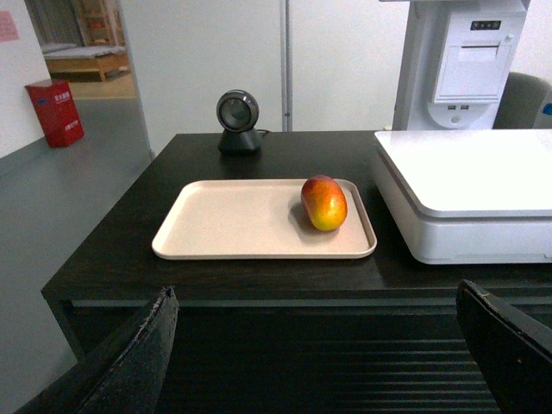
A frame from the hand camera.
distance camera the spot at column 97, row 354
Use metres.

0.073 m.

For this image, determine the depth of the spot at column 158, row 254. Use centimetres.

45.1 cm.

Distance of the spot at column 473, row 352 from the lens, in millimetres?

90 mm.

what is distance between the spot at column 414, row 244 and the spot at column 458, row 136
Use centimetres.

27.9 cm.

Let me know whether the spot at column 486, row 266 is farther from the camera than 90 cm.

No.

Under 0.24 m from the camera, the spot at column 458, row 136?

No.

